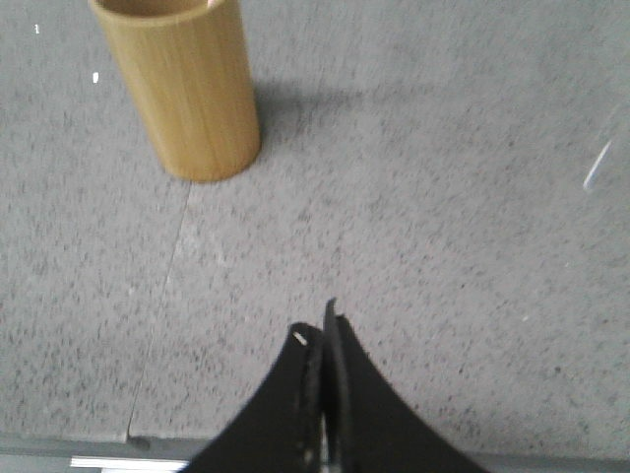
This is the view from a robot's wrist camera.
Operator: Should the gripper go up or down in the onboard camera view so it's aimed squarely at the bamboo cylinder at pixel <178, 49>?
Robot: Needs to go up.
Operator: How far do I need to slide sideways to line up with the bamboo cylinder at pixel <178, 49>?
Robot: I'd say 76mm to the left.
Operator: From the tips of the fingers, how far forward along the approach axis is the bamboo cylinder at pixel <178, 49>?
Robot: That'd be 181mm.
